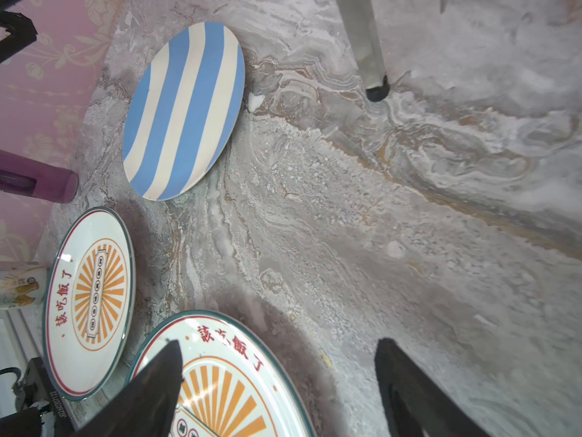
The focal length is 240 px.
The camera sees the spot at (507,254) at a depth of 5.4 inches.
Measured from the camera, the spot at (276,111) is 8.7 inches away.
Judging by eye, the spot at (410,384) is 2.9 inches from the camera.
The range from the camera to the spot at (493,398) is 5.1 inches.
Judging by eye, the spot at (56,302) is 12.5 inches from the camera.
